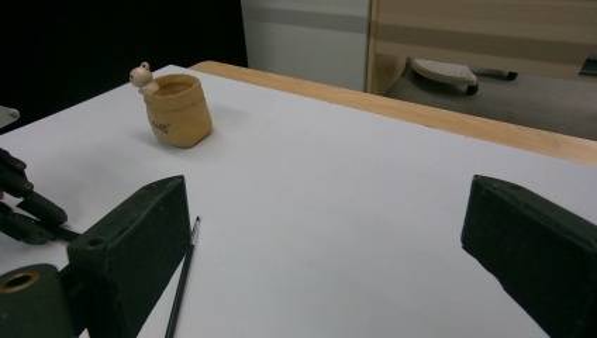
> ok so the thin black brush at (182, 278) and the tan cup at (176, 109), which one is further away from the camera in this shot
The tan cup.
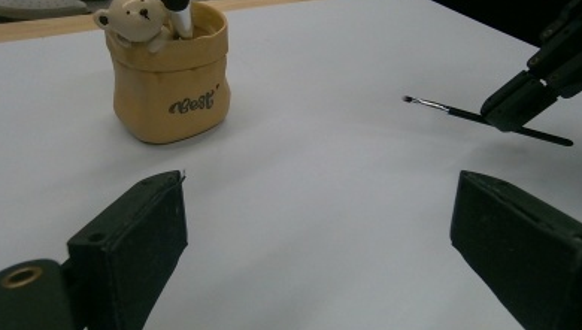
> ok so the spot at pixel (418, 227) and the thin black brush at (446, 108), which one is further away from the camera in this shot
The thin black brush at (446, 108).
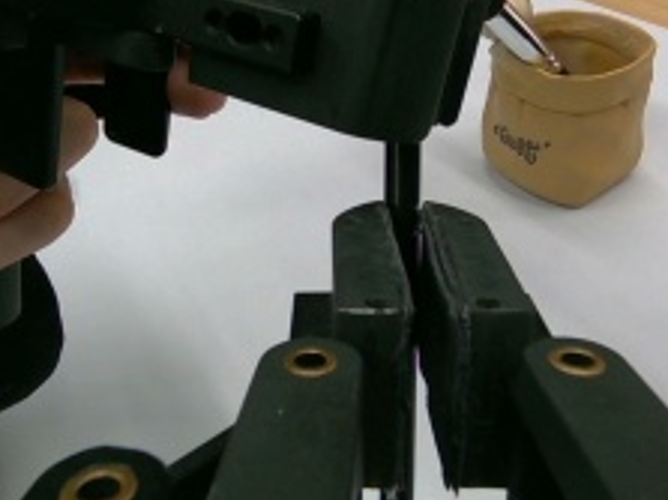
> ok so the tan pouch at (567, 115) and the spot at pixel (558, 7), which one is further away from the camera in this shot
The spot at pixel (558, 7).
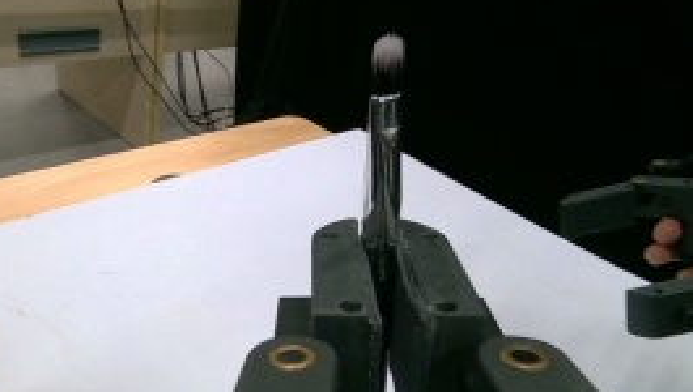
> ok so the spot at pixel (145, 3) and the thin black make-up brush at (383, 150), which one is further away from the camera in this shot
The spot at pixel (145, 3).
